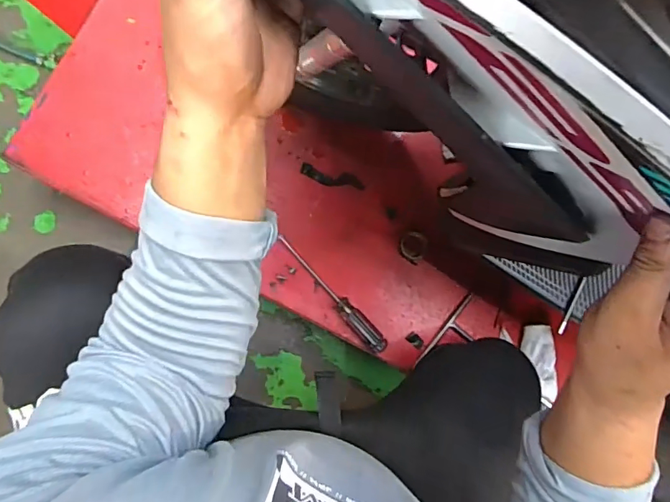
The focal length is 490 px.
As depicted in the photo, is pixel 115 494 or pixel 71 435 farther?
pixel 71 435

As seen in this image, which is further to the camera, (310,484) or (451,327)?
(451,327)

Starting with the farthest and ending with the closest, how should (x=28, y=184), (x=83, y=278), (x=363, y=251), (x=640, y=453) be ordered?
1. (x=28, y=184)
2. (x=363, y=251)
3. (x=83, y=278)
4. (x=640, y=453)

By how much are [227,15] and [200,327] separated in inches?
8.24

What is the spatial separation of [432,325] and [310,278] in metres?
0.216

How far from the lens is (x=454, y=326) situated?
80.1 centimetres

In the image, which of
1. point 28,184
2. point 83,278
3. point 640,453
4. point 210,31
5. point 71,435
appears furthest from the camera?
point 28,184

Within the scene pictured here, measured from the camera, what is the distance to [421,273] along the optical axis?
798mm

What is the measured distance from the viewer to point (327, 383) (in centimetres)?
56.3

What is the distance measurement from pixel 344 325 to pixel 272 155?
0.299 m

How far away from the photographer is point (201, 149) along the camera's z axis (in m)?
0.261

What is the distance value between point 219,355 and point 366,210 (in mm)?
471

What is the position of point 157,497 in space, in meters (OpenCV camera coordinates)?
(-0.086, 0.120, 0.237)

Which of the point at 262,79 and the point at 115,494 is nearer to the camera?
the point at 115,494

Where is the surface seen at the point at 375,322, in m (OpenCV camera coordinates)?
(0.066, 0.116, 0.794)

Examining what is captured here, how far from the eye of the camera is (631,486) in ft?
1.076

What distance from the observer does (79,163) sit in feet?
2.574

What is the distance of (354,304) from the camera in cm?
79.4

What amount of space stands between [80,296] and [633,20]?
43.9 cm

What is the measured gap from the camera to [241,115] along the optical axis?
0.263 metres

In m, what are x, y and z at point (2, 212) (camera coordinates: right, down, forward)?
(-0.601, -0.070, 0.881)

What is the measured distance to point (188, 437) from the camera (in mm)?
326

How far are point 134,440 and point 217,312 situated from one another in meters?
0.098
